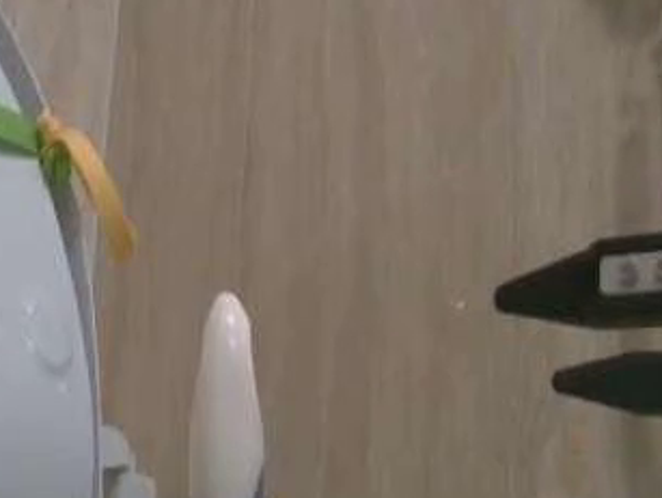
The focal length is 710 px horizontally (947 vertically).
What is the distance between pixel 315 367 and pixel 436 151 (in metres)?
0.208

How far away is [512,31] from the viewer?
73.8cm

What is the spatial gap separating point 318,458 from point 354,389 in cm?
6.7

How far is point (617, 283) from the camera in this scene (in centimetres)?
25.4

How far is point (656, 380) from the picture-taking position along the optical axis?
352 millimetres

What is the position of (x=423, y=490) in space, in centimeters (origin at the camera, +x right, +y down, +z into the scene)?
(8.5, 17.2, 67.7)

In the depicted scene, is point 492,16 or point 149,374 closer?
point 492,16

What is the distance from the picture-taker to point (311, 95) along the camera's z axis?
849 mm

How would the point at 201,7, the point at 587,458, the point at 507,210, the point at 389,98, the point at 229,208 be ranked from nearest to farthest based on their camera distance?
the point at 587,458
the point at 507,210
the point at 389,98
the point at 229,208
the point at 201,7

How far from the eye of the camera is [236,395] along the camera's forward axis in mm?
202

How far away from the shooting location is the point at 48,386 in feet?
1.425

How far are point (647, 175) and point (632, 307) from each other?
1.390 ft

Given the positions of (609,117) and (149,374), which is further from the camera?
(149,374)

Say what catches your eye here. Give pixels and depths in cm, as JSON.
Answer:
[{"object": "toilet brush", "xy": [227, 423], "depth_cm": 19.8}]

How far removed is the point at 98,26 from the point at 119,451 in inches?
20.12

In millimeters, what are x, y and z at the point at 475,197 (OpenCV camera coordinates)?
(134, -36, 720)

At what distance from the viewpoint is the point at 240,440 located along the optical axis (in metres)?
0.198

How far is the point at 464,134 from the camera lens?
2.433 feet
